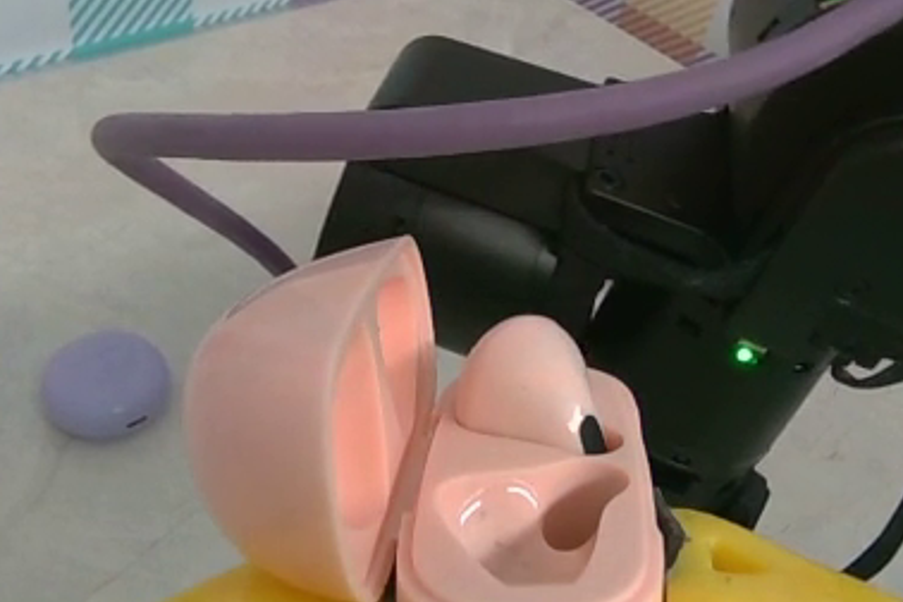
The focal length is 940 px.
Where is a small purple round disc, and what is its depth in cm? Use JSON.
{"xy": [111, 383], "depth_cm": 38.3}
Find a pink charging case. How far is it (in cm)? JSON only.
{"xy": [533, 596], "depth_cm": 6.5}
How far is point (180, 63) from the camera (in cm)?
60.6
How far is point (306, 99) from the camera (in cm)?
60.3
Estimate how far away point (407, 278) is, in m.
0.092
